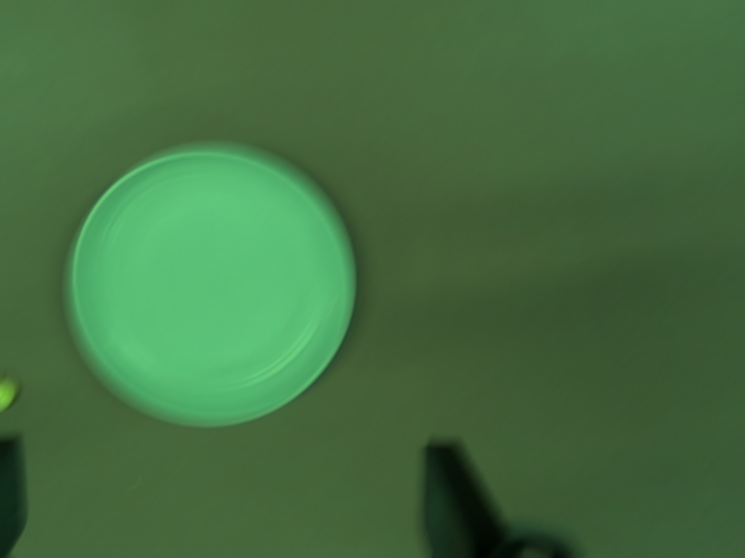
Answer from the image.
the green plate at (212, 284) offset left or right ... left 3.1 centimetres
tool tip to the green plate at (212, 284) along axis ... 33.4 centimetres
